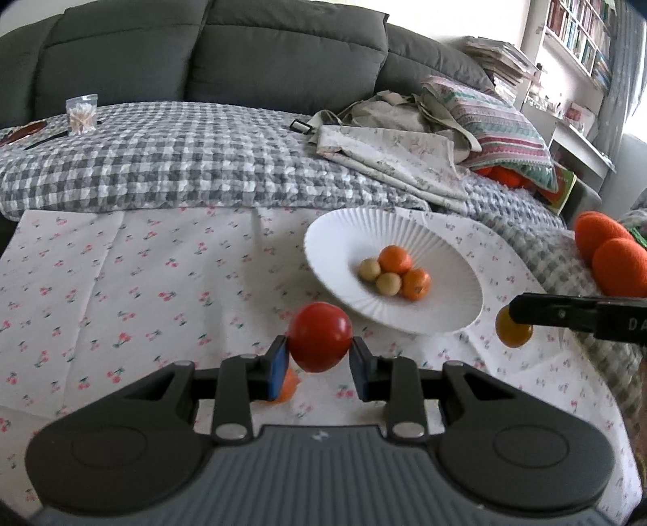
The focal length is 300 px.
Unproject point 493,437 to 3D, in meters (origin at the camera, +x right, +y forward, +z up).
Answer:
(0.039, 0.052, -0.037)

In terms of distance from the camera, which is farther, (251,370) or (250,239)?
(250,239)

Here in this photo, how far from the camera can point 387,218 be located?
405 millimetres

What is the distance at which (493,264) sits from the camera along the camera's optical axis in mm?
420

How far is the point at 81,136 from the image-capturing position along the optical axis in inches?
15.47

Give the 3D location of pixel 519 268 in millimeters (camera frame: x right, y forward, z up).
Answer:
(323, 410, 4)

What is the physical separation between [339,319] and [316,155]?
0.415 meters

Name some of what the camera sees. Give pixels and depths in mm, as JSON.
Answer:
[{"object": "grey checked blanket", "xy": [182, 162], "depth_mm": 384}, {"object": "white ribbed plate", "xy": [445, 251], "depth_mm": 379}, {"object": "red tomato", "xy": [320, 342], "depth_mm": 133}]

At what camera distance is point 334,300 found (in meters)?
0.315

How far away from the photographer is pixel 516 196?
65.8 cm

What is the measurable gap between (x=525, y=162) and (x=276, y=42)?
77.6 centimetres

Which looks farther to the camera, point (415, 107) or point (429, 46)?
point (429, 46)

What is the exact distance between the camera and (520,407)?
0.061 metres

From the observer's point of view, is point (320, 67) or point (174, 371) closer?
point (174, 371)

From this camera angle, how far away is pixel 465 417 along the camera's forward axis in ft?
0.202

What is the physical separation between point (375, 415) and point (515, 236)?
1.403 feet

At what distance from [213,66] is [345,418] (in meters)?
0.921

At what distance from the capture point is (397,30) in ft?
2.657
